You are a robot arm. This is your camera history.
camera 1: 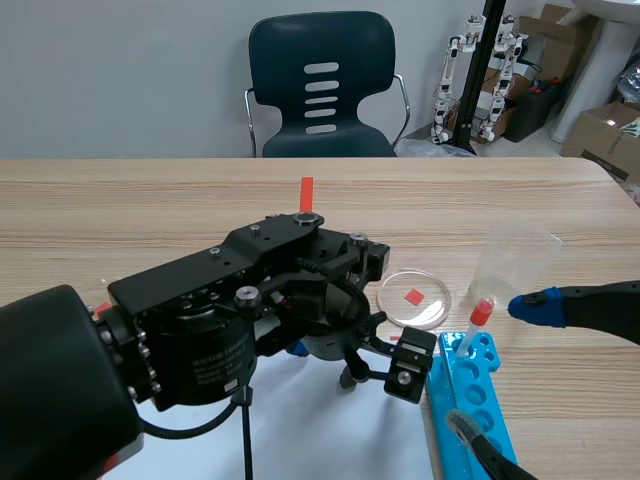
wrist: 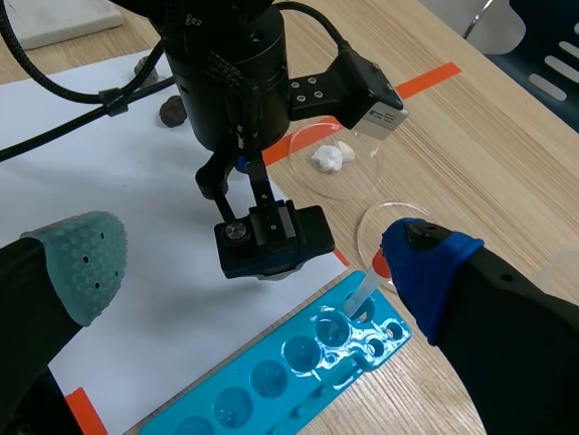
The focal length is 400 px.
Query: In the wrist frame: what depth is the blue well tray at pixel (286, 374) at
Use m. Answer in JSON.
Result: {"result_m": 0.259}
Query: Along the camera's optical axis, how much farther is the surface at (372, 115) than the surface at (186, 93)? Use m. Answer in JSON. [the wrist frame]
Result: {"result_m": 0.033}
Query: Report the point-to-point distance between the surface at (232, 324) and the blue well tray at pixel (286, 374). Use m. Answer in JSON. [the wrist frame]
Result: {"result_m": 0.053}
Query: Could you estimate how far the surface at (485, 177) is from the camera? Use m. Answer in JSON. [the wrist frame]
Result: {"result_m": 0.416}
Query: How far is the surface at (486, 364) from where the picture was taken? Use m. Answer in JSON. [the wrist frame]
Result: {"result_m": 0.083}
